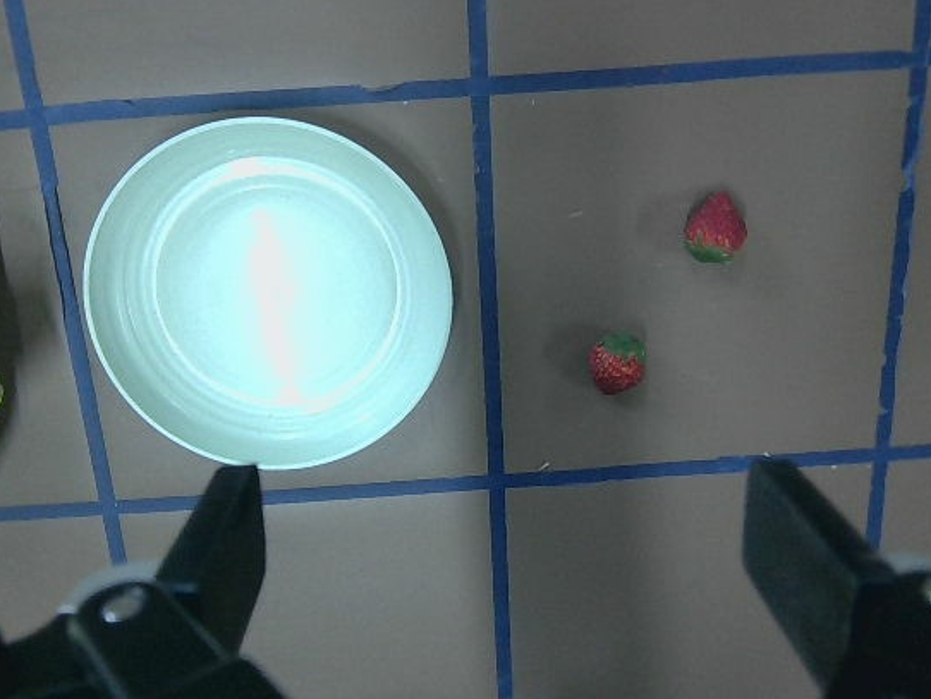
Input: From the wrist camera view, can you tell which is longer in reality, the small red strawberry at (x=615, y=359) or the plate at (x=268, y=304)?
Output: the plate
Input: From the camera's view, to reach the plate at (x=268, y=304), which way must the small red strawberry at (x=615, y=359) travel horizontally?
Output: left
